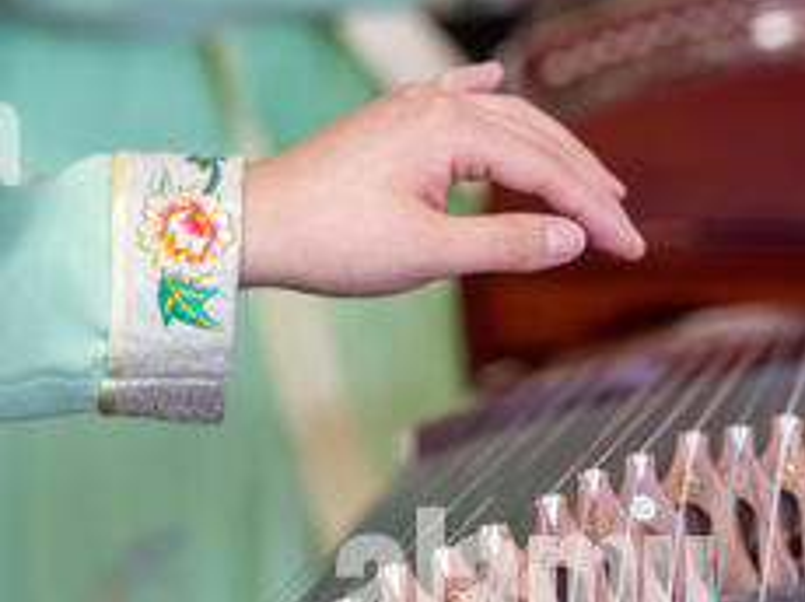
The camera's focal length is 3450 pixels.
Input: What is the real-world size of the embroidered cuff located at [173, 285] at its longest? Give it in centimetres.
Output: 12 centimeters
